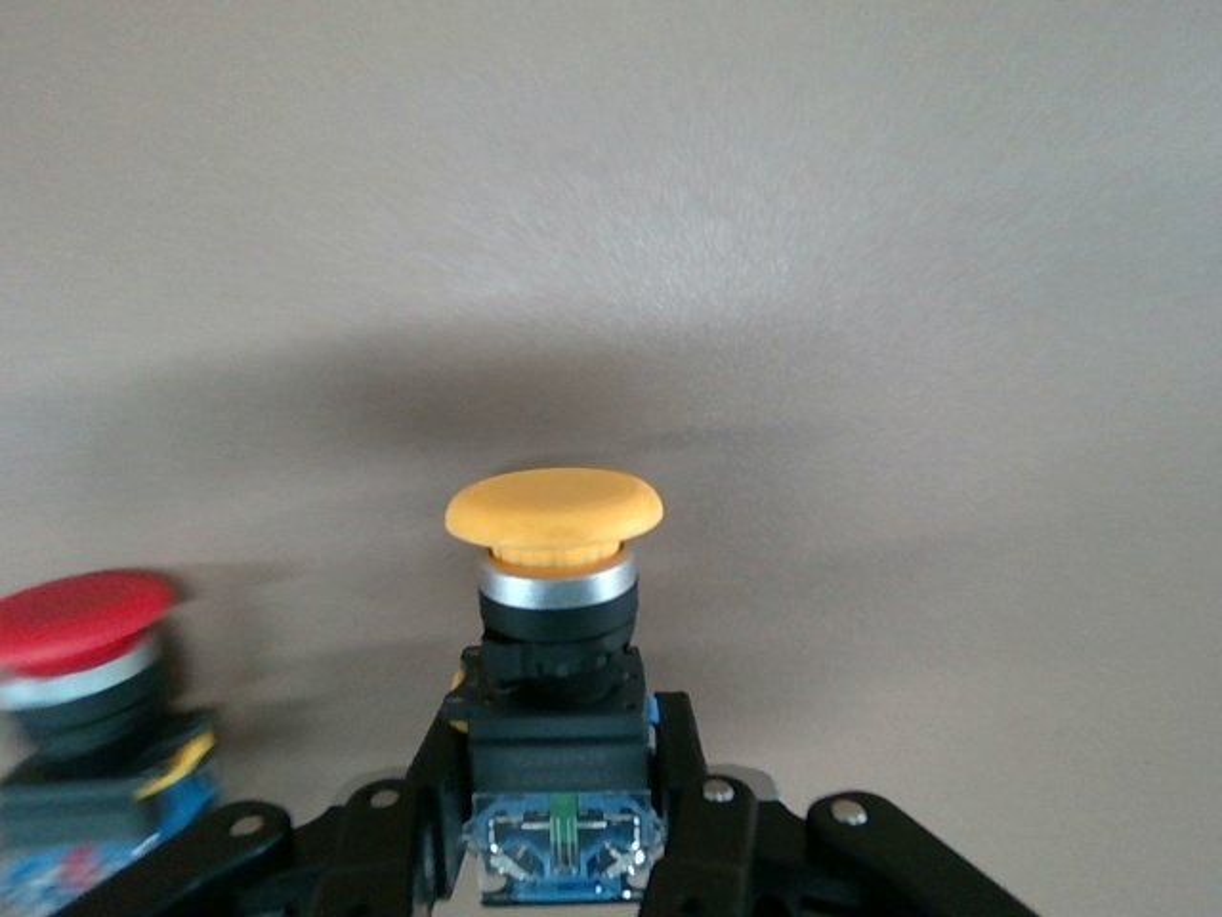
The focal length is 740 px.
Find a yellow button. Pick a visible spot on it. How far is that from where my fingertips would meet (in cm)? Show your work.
Where the fingertips would meet: pixel (566, 730), depth ≈ 16.4 cm
Yellow button: pixel (545, 516), depth ≈ 13.5 cm
Forward = object depth − fingertip depth = 13.5 − 16.4 = -2.9 cm
Right of the fingertips ≈ -0.2 cm
Down from the fingertips ≈ -5.0 cm
Distance = √(forward² + right² + down²) = √((-2.9)² + (-0.2)² + (-5.0)²) = 5.8 cm
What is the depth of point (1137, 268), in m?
0.187
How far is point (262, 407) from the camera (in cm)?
18.0
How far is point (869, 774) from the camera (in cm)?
20.9
